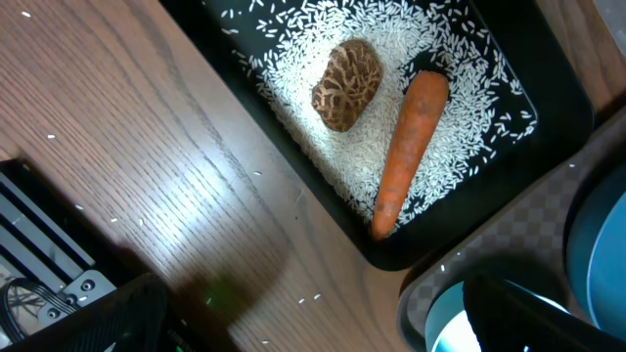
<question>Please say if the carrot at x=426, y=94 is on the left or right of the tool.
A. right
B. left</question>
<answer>A.</answer>
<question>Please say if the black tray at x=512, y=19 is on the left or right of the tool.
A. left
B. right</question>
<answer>B.</answer>
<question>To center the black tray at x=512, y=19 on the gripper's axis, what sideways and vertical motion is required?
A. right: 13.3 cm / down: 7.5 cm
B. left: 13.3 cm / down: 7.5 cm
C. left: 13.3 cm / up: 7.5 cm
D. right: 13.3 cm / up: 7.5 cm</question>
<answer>D.</answer>
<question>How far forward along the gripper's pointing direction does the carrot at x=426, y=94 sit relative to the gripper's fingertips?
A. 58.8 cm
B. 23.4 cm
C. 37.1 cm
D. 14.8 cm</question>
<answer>D.</answer>
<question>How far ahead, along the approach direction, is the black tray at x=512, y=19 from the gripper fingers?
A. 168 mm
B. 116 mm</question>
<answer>A.</answer>
